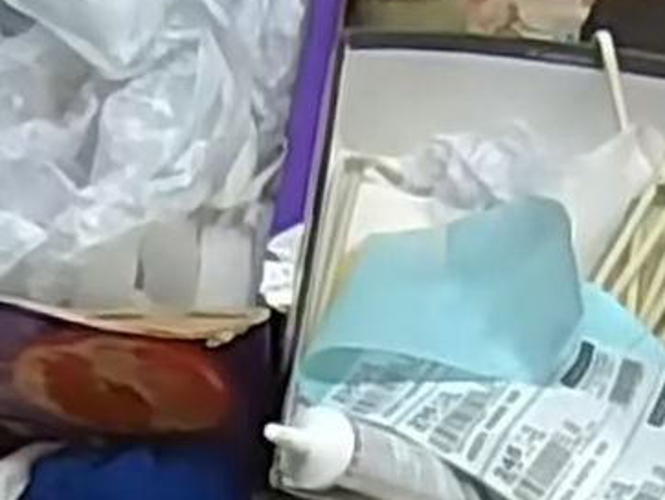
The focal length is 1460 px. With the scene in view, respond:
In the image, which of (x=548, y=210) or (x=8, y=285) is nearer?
(x=8, y=285)

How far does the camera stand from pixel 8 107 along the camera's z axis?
0.71m

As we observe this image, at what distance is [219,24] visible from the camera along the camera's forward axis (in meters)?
0.68

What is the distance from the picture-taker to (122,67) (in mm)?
682

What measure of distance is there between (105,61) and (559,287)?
24.2 centimetres

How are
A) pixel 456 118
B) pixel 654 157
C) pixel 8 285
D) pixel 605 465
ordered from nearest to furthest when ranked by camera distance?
1. pixel 8 285
2. pixel 605 465
3. pixel 654 157
4. pixel 456 118

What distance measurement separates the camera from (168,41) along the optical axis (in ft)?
2.25

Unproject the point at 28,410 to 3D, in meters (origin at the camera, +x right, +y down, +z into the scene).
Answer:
(-0.147, 0.078, 0.708)

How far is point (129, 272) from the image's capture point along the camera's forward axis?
651mm

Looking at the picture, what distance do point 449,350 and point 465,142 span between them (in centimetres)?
14.2

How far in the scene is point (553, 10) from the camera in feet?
3.17

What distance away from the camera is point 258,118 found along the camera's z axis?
74.4cm

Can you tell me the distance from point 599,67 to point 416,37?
0.401 ft

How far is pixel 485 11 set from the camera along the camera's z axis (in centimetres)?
96.1

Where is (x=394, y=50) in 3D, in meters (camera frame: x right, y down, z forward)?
(0.036, -0.117, 0.863)

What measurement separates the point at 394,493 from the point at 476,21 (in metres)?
0.41

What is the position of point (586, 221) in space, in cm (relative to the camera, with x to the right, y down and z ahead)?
(13.6, -1.5, 77.7)

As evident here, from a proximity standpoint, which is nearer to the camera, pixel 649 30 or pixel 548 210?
pixel 548 210

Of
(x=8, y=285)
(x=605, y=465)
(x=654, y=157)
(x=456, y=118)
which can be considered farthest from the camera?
(x=456, y=118)

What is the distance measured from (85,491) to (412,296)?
0.706 feet

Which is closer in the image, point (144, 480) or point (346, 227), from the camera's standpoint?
point (144, 480)

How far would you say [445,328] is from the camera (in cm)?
76.1

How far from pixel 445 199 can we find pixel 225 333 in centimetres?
24.5
